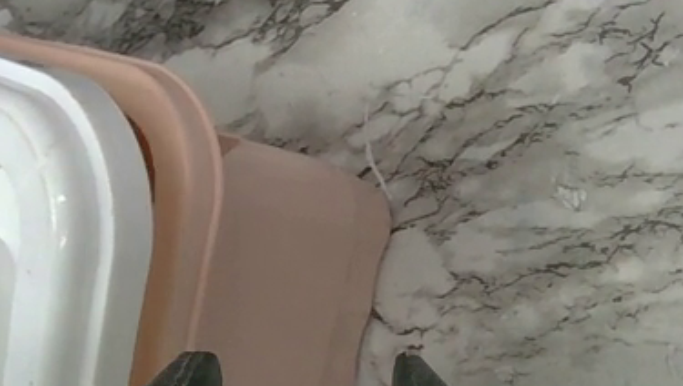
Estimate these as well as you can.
foreground pick, the surface at (416,237) vs the surface at (142,261) = The surface at (142,261)
the surface at (443,122) camera distance = 0.31 meters
the surface at (285,111) depth estimate = 0.35 meters
the surface at (106,332) range from camera = 0.17 meters
camera range to the surface at (487,263) = 0.29 meters
depth of the surface at (326,210) = 0.26 meters
distance the surface at (285,111) to the surface at (106,332) = 0.20 meters
